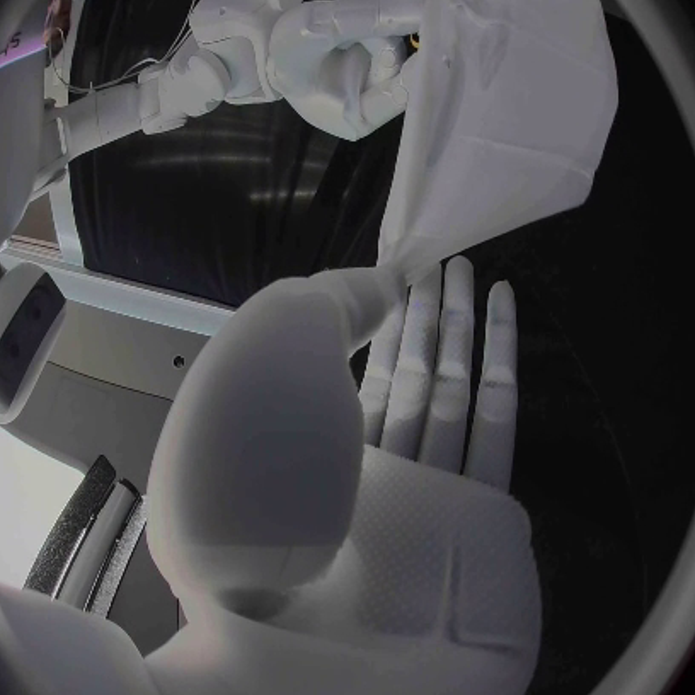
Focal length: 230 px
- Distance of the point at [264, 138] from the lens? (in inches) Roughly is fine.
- About 37 inches.
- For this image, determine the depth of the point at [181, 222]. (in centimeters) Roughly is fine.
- About 107 centimeters.
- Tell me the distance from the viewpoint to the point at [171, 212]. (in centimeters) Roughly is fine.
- About 102 centimeters.
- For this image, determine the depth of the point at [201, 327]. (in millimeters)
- About 1334 millimeters.
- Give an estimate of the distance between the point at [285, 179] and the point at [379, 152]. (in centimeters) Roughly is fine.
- About 51 centimeters.
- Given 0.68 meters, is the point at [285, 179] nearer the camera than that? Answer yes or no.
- No.
